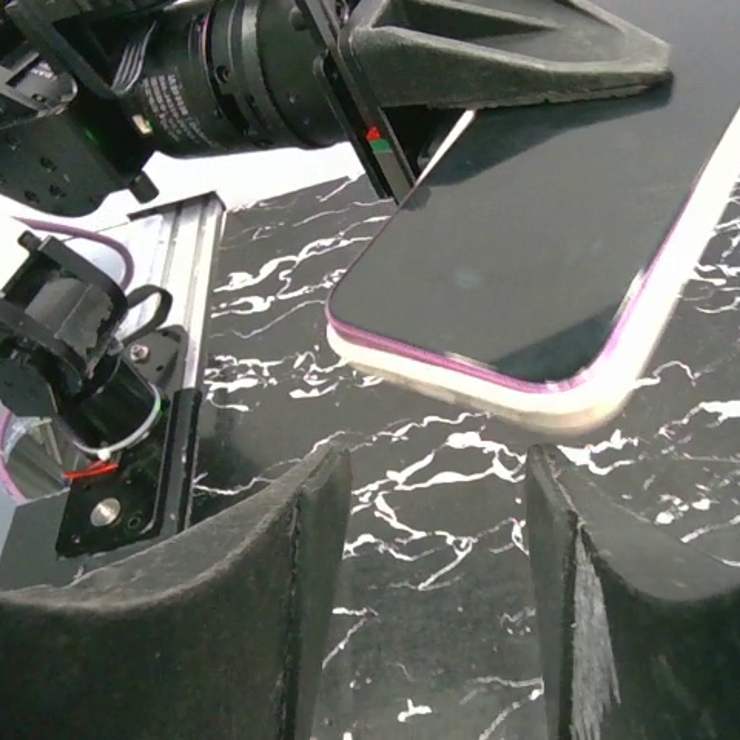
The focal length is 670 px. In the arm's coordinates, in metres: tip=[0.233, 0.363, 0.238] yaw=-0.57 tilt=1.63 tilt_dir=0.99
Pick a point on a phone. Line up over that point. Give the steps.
Phone: at (503, 301)
Going straight down, the gripper lands at: (434, 455)
Offset right in the image ≈ 0.021 m
Offset up in the image ≈ 0.013 m
Image right, in the arm's axes = (cos(yaw), sin(yaw)) = (cos(-0.57), sin(-0.57)) = (0.842, -0.540)
Image up, in the arm's axes = (-sin(yaw), cos(yaw)) = (0.540, 0.842)
Move = offset right * image right + offset up * image up = 0.021 * (0.842, -0.540) + 0.013 * (0.540, 0.842) = (0.025, 0.000) m
Goal = tip + move = (0.233, 0.363) + (0.025, 0.000) = (0.258, 0.363) m
Distance to move = sqrt(0.025^2 + 0.000^2) = 0.025 m
Lined up to begin with (within 0.02 m)? 0.025 >= 0.02, so no
